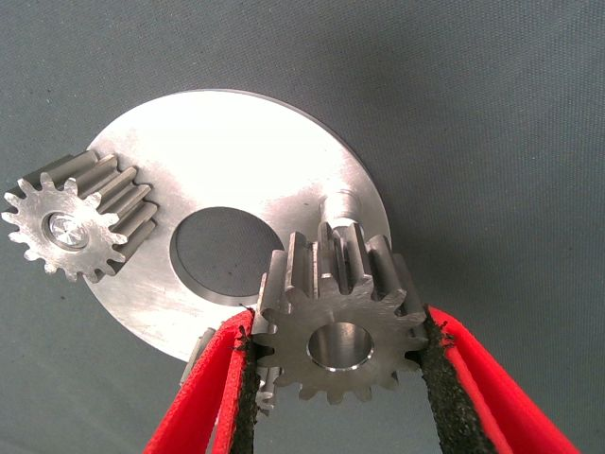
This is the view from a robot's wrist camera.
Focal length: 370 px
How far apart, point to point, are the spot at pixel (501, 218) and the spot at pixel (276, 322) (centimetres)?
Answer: 11.3
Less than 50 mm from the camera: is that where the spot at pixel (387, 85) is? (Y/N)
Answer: N
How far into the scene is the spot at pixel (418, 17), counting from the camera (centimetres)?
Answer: 11.7
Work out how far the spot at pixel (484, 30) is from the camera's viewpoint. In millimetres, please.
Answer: 118
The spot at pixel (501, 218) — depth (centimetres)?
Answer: 14.9
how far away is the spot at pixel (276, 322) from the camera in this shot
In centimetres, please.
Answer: 8.1
